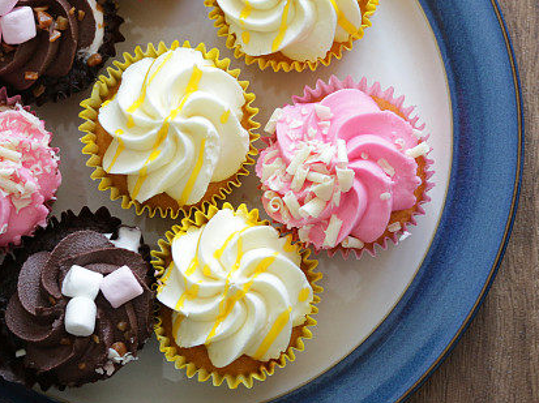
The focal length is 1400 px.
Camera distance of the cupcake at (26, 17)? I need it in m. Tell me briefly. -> Looks like 0.509 metres.
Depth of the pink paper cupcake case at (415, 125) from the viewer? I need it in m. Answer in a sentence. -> The pink paper cupcake case at (415, 125) sits about 0.529 metres away.
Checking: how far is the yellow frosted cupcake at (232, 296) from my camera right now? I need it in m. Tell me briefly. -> About 0.503 metres.
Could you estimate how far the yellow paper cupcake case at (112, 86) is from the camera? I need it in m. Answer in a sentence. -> It's about 0.528 metres away.
